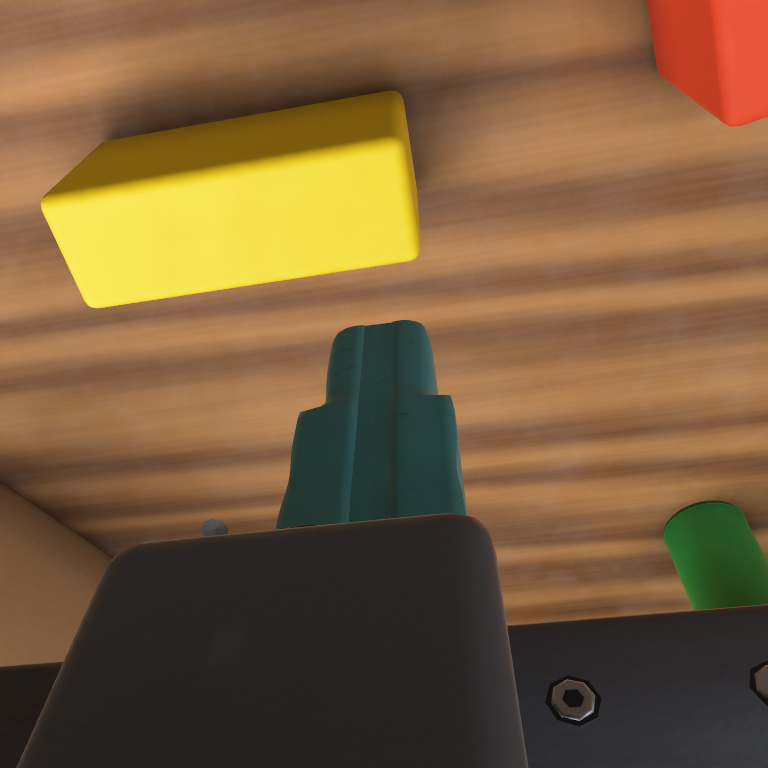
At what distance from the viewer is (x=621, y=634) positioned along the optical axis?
6.9 centimetres

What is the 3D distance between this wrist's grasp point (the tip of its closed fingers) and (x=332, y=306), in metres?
0.303

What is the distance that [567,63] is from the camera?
37.1 cm

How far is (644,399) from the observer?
1.626ft

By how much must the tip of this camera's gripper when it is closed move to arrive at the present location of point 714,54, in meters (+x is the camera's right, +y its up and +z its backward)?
(0.129, 0.128, -0.122)

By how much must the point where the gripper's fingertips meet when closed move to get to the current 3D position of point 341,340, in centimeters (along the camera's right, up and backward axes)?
(-1.0, 0.7, 1.3)

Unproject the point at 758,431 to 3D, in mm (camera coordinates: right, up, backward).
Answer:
(268, -34, -511)

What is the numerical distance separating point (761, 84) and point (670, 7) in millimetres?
63

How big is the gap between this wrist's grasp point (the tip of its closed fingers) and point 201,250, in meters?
0.207

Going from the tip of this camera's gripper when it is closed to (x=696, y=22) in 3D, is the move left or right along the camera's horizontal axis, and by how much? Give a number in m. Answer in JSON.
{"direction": "right", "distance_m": 0.126}

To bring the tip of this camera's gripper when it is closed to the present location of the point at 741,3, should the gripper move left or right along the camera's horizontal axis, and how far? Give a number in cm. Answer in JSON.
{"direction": "right", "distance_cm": 13.2}

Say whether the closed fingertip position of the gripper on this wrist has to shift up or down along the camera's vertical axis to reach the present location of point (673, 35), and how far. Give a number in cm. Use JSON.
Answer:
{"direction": "up", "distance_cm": 15.6}

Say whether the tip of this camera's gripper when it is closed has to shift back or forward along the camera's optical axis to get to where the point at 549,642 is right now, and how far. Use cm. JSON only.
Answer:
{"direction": "back", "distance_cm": 8.9}

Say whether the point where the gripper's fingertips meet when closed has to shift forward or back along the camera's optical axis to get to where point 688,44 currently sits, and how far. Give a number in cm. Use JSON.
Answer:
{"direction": "forward", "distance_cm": 14.9}

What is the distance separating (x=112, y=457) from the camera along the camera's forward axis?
532 millimetres

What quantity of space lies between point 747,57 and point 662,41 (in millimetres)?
77

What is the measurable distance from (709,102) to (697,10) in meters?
0.037

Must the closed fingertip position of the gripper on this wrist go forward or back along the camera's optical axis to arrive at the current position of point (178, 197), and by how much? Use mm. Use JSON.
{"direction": "forward", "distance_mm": 163}

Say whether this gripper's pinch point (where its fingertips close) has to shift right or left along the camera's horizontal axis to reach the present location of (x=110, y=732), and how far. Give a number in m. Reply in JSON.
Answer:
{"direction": "left", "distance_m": 0.018}

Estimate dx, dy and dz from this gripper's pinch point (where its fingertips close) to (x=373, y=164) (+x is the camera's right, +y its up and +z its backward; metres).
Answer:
(-0.006, 0.094, -0.153)
